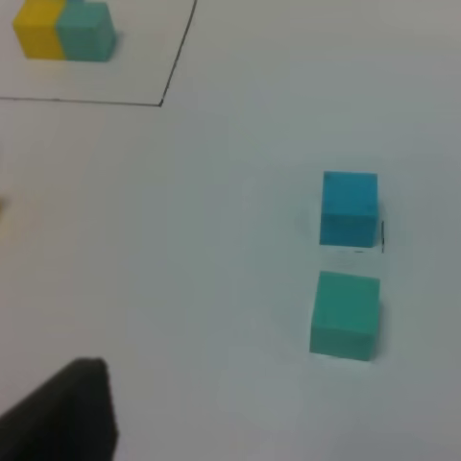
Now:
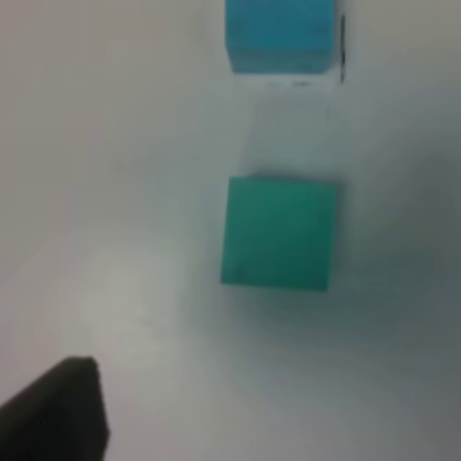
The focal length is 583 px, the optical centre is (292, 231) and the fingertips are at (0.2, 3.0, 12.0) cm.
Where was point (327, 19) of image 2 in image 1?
[375, 206]
